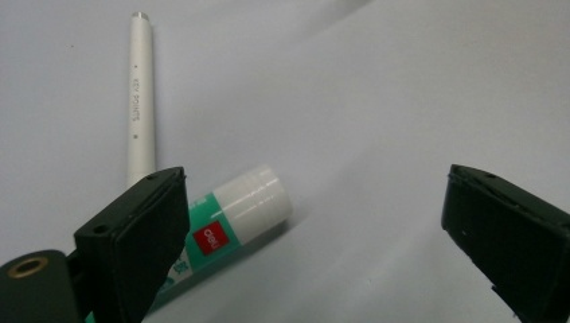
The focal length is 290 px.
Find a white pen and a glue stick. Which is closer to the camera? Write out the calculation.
White pen: at (140, 101), depth: about 15.3 cm
Glue stick: at (235, 216), depth: about 11.2 cm
Depths: 11.2 < 15.3
Answer: glue stick
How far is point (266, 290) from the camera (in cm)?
12.2
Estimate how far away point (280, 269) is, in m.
0.126
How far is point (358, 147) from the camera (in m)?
0.155
